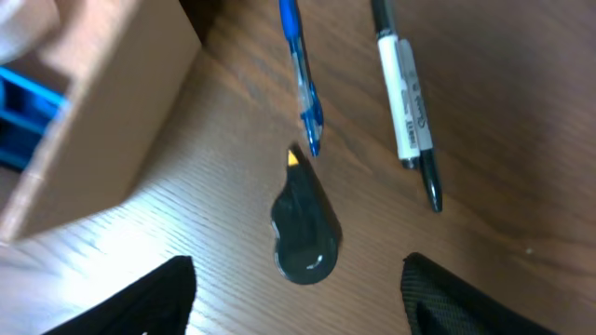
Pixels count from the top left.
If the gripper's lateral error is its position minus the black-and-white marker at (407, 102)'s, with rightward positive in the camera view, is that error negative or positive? negative
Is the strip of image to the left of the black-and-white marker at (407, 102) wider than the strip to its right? yes
